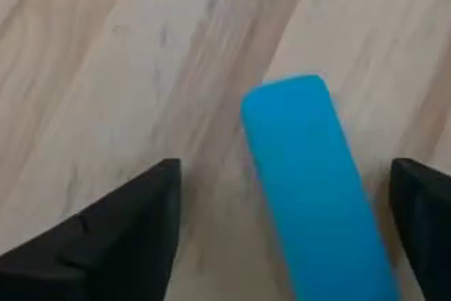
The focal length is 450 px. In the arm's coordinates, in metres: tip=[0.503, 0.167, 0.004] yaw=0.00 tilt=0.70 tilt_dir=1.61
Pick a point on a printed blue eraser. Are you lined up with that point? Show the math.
Printed blue eraser: at (310, 175)
Going straight down, the gripper lands at: (285, 175)
Error right in the image ~ 0.004 m
Error up in the image ~ -0.002 m
Image right, in the arm's axes = (cos(yaw), sin(yaw)) = (cos(0.00), sin(0.00)) = (1.000, 0.000)
Image up, in the arm's axes = (-sin(yaw), cos(yaw)) = (0.000, 1.000)
Move = error right * image right + error up * image up = 0.004 * (1.000, 0.000) + (-0.002) * (0.000, 1.000) = (0.004, -0.002) m
Target = tip + move = (0.503, 0.167) + (0.004, -0.002) = (0.507, 0.165) m
Distance to move = sqrt(0.004**2 + (-0.002)**2) = 0.004 m
Lined up (within 0.02 m)? 0.004 < 0.02, so yes
